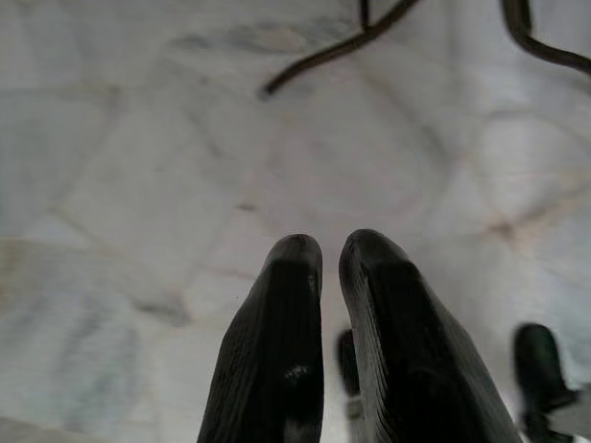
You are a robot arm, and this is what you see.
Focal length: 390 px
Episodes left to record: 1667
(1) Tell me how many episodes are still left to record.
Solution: There are 1667 episodes left to record.
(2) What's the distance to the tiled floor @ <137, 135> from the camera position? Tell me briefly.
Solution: That's 32.0 inches.
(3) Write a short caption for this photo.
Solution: Two dark gripper fingers point out over a pale, marble-patterned floor.
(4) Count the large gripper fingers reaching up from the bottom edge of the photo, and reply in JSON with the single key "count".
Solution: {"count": 2}
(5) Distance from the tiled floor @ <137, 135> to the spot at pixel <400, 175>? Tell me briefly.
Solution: ~21.6 inches
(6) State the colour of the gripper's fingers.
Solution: The gripper's fingers are black.
